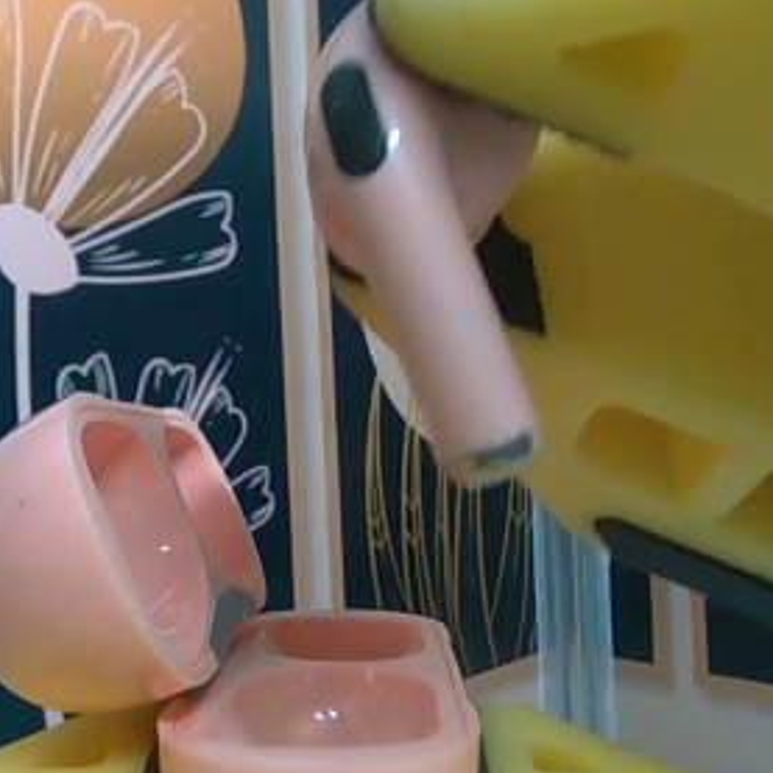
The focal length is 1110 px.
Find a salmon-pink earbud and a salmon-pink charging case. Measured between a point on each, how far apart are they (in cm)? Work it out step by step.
Salmon-pink earbud: pixel (417, 166), depth ≈ 6.0 cm
Salmon-pink charging case: pixel (101, 562), depth ≈ 6.6 cm
Offset in the image plane ≈ 2.9 cm
Depth offset = 6.6 - 6.0 = 0.6 cm
Distance = √(offset in the image plane² + depth offset²) = √(2.9² + 0.6²) = 3.0 cm
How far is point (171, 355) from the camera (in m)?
0.626
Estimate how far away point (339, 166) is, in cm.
6.1
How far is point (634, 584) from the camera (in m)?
0.838
